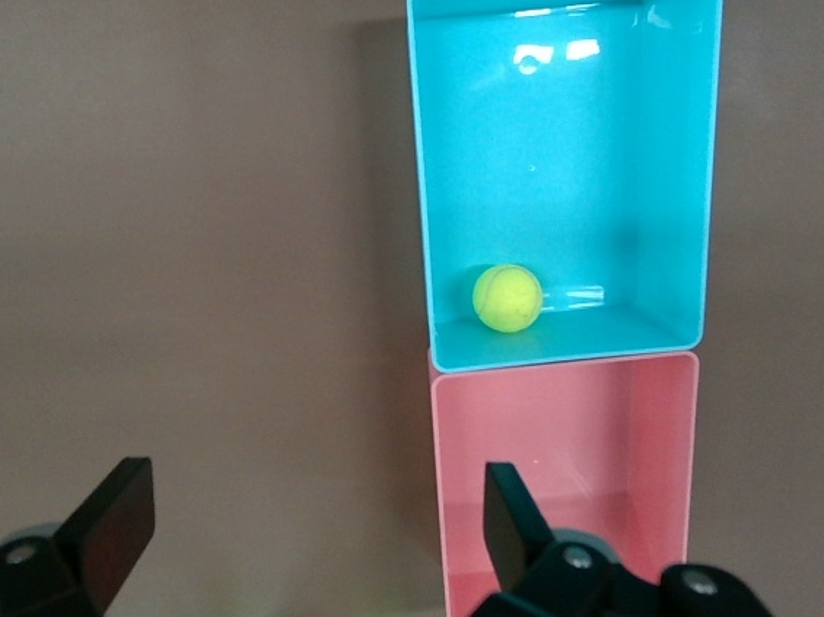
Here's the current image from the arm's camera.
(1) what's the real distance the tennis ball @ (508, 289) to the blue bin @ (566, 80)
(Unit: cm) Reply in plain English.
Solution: The Euclidean distance from the tennis ball @ (508, 289) to the blue bin @ (566, 80) measures 20.9 centimetres.
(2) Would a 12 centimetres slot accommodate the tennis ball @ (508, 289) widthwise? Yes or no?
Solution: yes
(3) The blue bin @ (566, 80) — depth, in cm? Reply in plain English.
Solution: From where the picture was taken, the blue bin @ (566, 80) is about 54.0 centimetres away.
